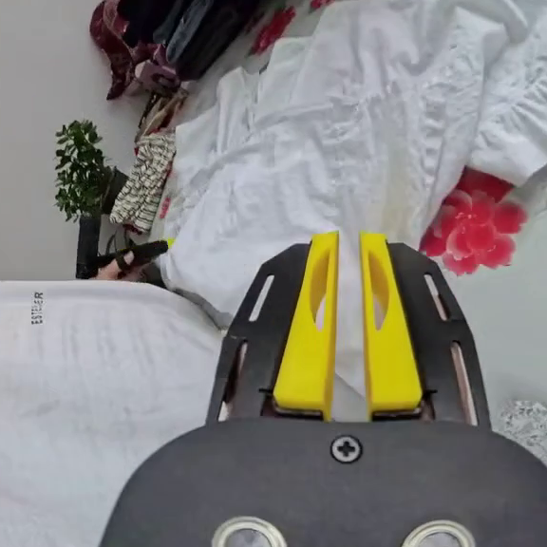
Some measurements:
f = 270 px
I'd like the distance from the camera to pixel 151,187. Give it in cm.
69.6 cm
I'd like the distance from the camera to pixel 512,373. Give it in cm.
9.8 cm
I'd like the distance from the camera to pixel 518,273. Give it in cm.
10.1 cm
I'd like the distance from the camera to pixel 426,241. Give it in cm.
14.6 cm
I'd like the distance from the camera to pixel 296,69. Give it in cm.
27.5 cm
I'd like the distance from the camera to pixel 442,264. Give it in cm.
13.9 cm
